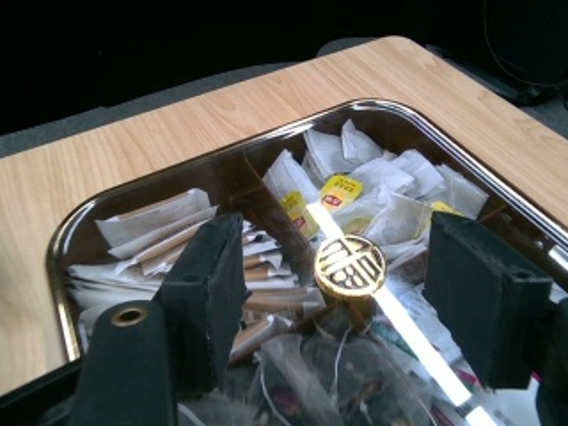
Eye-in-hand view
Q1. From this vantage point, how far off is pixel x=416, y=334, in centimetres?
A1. Depth: 18.8 cm.

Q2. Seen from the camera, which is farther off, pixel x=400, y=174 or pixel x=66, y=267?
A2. Pixel x=400, y=174 is farther.

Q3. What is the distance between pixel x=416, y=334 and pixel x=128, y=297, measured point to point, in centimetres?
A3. Roughly 14.6 cm.

